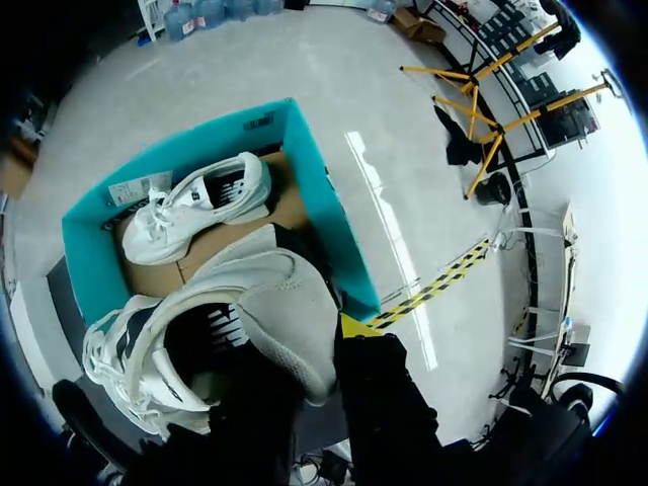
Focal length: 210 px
Operator: From where this photo was taken, how far away is the spot at (432,82) (m)? Tell me briefly.
Robot: It's roughly 1.52 m from the lens.
Operator: Report the depth difference of the spot at (339,154) with respect to the spot at (217,178). Report lengths in m. Tell me briefly.
Robot: Around 0.93 m, I think.
Operator: The spot at (381,238) is how far from the camera (m)? Tell me briefly.
Robot: Approximately 1.26 m.
Operator: From the viewpoint of this shot, is the spot at (213,156) under 0.5 m away? Yes or no?
Robot: yes
Operator: In the actual world, the spot at (374,223) is how far from the spot at (339,154) (m)? Tell me briefly.
Robot: ~0.47 m
Operator: how far away is the spot at (447,272) from the camera in this shot
Report lengths in m. Tell me briefly.
Robot: Around 1.37 m.
Operator: What distance separates the spot at (374,223) from the camera (m)? Tell me briefly.
Robot: Estimated at 1.25 m.
Operator: Please give distance of the spot at (447,272) from the spot at (432,82). Report lengths in m. Tell me briefly.
Robot: Around 1.83 m.
